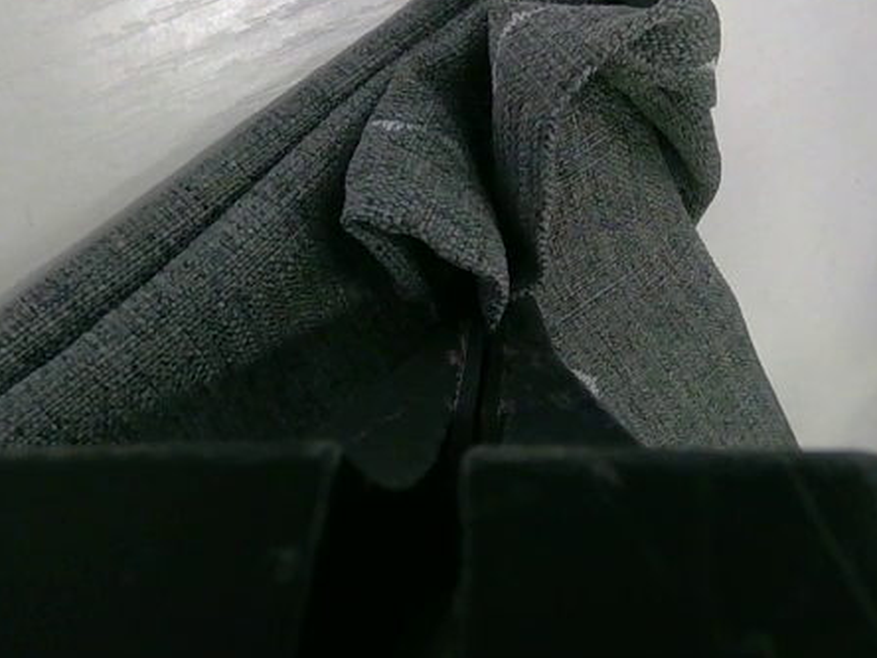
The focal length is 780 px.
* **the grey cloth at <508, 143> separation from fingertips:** 3 centimetres
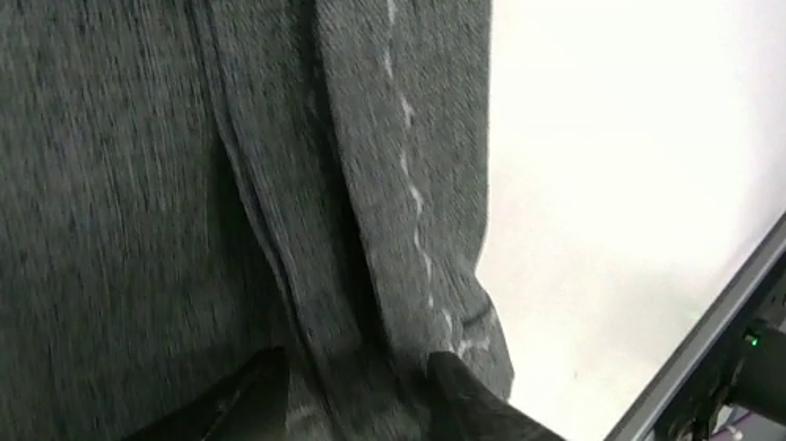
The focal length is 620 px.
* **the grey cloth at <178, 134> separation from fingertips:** 7 centimetres
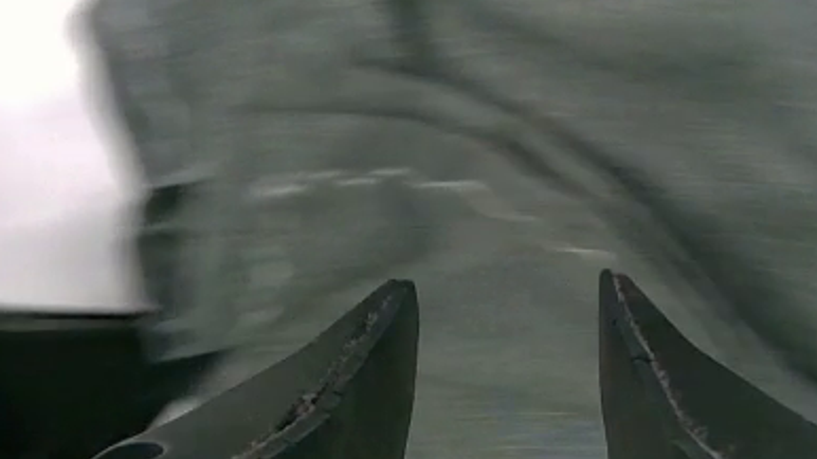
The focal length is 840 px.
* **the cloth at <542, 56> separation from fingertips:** 11 centimetres
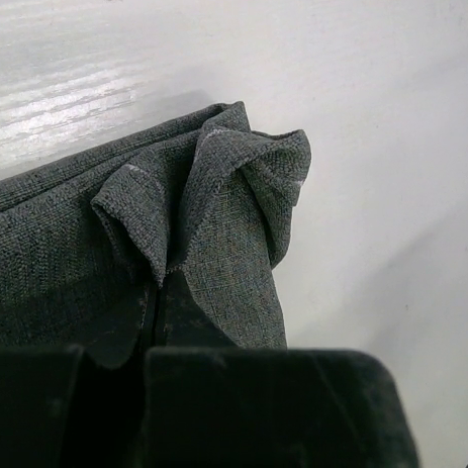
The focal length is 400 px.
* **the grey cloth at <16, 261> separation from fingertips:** 5 centimetres
